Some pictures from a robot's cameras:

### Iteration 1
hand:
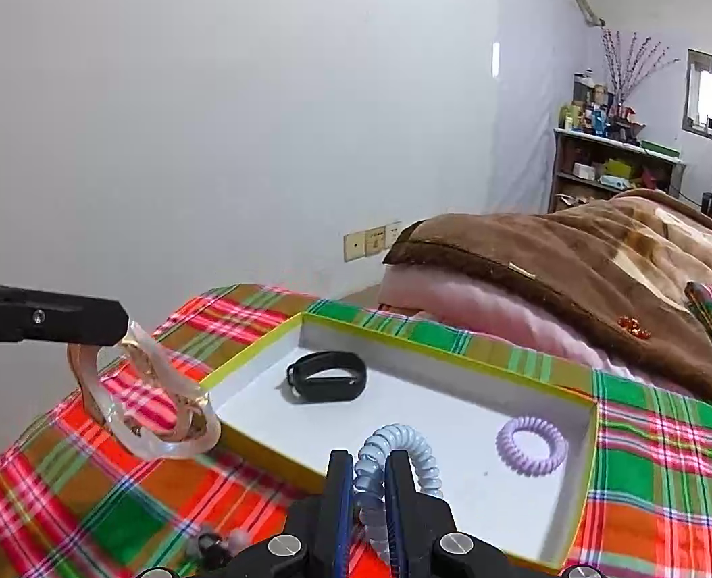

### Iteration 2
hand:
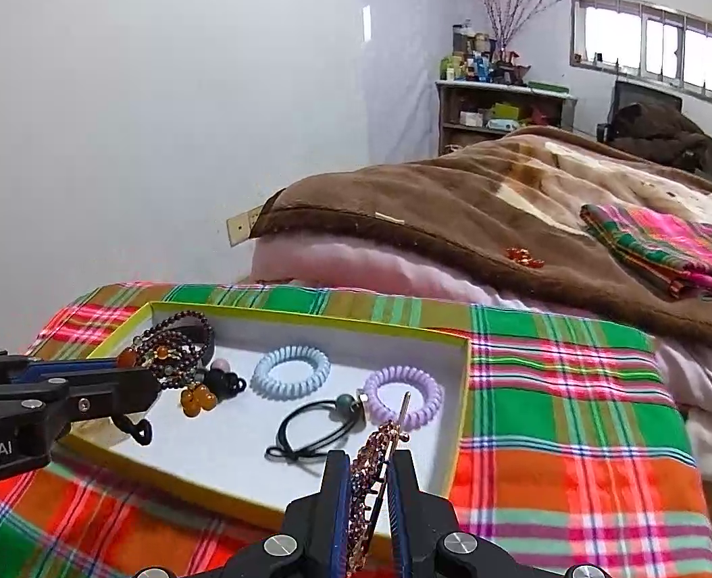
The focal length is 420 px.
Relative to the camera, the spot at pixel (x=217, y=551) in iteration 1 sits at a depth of 19.0 cm.
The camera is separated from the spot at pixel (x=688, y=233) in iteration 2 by 62.3 cm.
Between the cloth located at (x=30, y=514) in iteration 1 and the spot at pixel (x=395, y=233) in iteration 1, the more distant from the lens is the spot at pixel (x=395, y=233) in iteration 1.
